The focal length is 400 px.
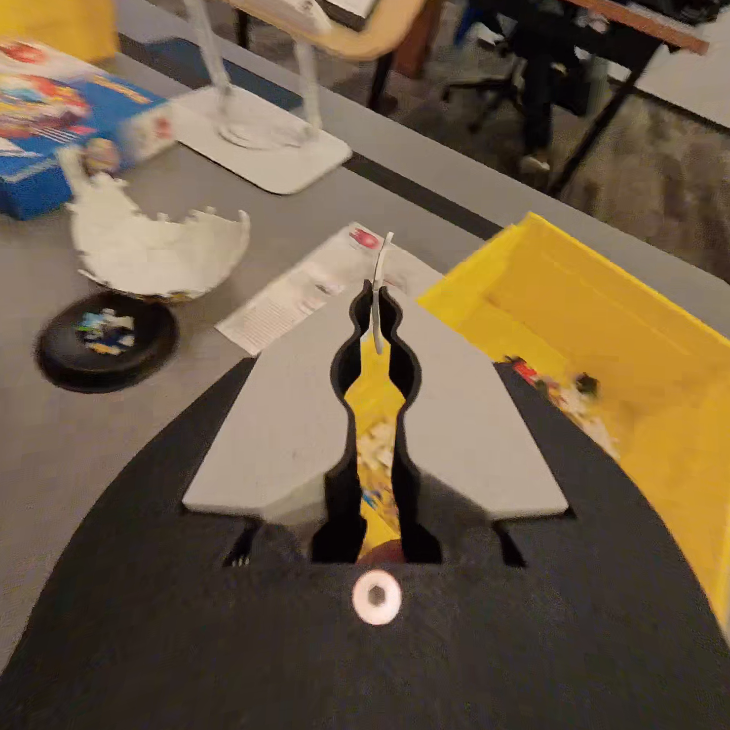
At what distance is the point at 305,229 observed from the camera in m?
0.42

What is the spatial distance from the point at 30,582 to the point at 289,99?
62.6 cm

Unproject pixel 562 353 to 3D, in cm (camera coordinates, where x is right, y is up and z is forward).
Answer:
(20.1, 1.6, 39.7)

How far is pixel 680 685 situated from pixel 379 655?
3.3cm

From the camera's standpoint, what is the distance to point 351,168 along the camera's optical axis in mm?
503

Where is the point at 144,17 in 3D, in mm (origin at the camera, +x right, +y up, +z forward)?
(-364, 582, 611)

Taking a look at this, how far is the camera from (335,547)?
0.851 feet

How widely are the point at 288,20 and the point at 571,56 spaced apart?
207.8 cm

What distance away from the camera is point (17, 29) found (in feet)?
1.35

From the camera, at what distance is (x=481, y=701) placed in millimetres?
45

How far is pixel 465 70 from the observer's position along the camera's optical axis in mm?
2732

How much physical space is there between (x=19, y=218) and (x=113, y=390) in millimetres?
197

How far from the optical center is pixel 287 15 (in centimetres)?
32.4

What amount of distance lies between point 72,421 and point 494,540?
0.981ft

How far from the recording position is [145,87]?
50.2 cm

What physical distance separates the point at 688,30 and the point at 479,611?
1844mm

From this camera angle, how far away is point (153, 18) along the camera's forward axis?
0.62 metres

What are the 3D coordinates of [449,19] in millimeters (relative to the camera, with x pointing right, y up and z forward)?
(803, 3287, 3388)
